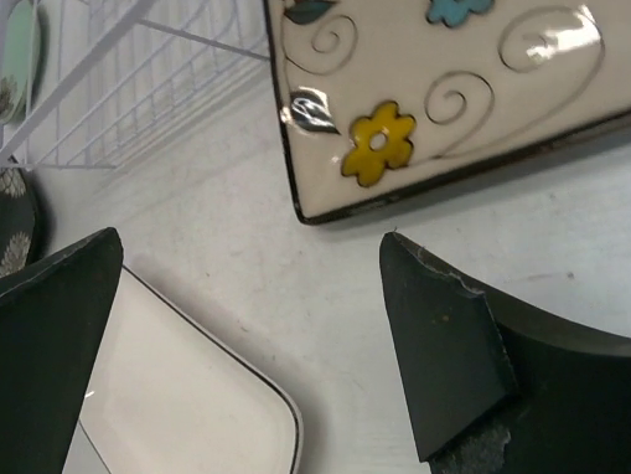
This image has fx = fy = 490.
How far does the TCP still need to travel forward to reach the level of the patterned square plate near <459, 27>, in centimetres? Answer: 13.7 centimetres.
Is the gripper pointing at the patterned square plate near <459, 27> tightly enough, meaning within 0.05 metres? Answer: No.
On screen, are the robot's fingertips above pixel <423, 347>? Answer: Yes.
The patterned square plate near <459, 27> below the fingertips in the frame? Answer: No.
